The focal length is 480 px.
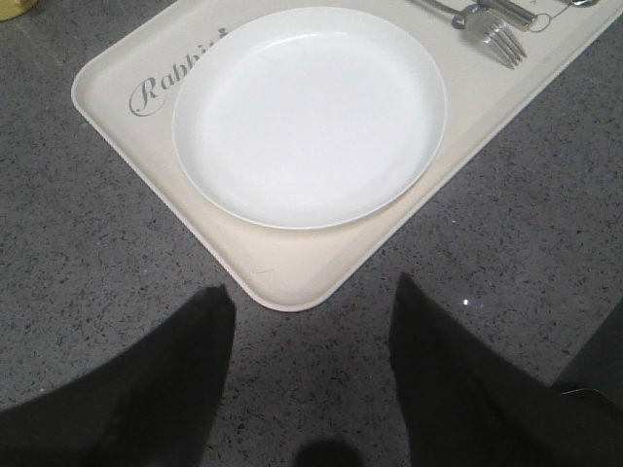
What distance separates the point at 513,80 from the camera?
0.338 metres

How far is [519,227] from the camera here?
290 millimetres

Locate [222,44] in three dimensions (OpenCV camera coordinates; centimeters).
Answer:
(-6.7, -12.5, 35.8)

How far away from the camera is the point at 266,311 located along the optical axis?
0.925ft

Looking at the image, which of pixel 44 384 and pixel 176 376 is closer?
pixel 176 376

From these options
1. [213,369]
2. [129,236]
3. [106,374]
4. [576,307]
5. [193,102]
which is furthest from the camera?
[193,102]

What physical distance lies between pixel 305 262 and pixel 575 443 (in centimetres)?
23.5

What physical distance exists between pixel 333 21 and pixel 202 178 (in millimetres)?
157

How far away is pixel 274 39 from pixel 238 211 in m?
0.148

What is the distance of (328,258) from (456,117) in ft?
0.441

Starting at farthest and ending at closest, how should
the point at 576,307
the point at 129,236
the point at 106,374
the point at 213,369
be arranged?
the point at 129,236 → the point at 576,307 → the point at 213,369 → the point at 106,374

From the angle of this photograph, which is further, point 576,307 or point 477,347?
point 576,307

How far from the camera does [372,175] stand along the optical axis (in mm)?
313

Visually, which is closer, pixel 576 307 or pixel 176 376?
pixel 176 376

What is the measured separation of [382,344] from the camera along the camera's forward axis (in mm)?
267

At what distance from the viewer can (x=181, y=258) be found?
0.304 metres

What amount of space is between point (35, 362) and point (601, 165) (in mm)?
365

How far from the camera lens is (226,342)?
0.116 metres

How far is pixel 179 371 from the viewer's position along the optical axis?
0.087 m

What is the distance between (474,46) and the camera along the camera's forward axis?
0.356 meters

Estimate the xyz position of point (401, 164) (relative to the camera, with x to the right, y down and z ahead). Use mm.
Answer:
(59, -31, 313)

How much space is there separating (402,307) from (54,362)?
25.3 centimetres

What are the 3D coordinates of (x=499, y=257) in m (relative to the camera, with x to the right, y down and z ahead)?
(0.111, 0.027, 0.283)
